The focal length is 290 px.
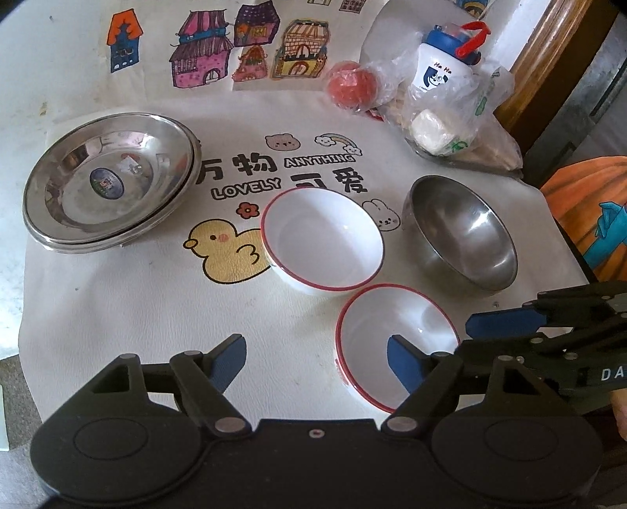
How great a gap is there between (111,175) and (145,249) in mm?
89

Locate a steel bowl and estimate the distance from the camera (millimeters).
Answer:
[463,231], 270 millimeters

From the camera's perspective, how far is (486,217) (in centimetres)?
25.9

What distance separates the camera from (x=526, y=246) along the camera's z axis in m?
0.339

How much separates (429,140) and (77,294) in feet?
1.348

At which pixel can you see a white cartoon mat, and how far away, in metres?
(156,305), 0.172 metres

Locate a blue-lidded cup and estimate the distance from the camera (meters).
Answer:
(443,63), 0.338 meters

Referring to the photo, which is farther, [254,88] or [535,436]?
[254,88]

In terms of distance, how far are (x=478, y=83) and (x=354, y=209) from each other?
1.033 feet

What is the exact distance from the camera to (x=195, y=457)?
45 millimetres

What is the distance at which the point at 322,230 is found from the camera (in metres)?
0.229

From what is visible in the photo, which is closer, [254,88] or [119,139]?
[119,139]

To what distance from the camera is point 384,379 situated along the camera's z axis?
172 mm

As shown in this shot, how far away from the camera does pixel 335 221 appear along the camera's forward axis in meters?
0.228

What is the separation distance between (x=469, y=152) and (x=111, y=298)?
0.469 m

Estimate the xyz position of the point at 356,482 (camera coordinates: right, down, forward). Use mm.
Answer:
(7, 38, 42)

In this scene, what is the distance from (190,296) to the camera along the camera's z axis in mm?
184

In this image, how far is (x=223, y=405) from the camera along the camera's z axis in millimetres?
65

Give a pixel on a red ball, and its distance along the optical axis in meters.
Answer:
[348,88], 0.345 meters

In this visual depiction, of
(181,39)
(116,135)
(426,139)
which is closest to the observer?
(116,135)

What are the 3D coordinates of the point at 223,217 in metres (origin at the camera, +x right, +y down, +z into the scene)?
(-0.075, -0.041, 0.225)
